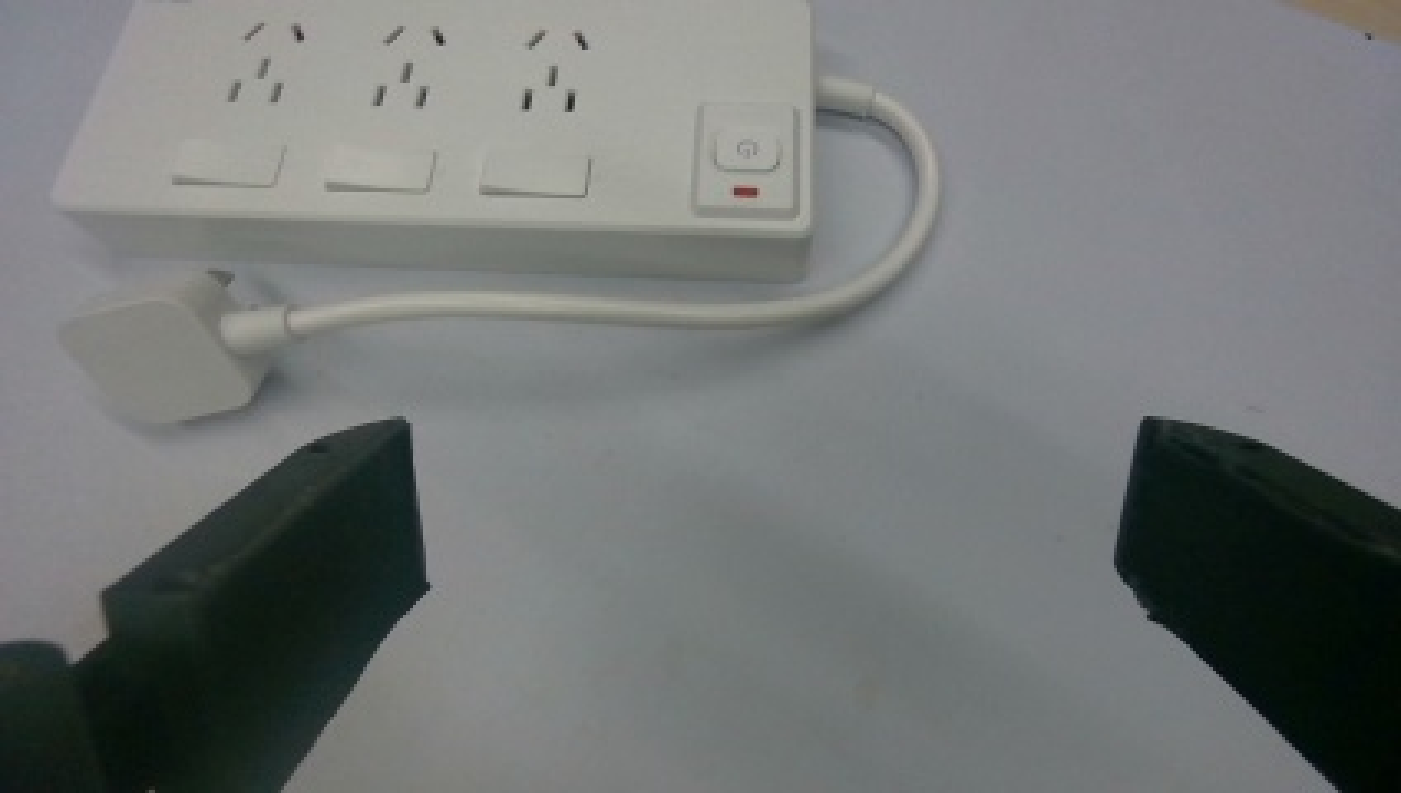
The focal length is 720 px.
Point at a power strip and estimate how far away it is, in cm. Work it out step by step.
Pixel: (553, 137)
Endpoints: (77, 140), (811, 140)
Size in pixels = 811 - 77 = 734 px
Physical size ≈ 21.4 cm
Depth = focal length * physical size / size in pixels = 720 * 21.4 / 734 = 21.0 cm
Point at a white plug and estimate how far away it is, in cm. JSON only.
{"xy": [143, 338], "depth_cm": 17.8}
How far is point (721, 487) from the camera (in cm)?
19.2
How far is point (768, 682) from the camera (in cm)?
17.4
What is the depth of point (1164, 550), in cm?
8.3
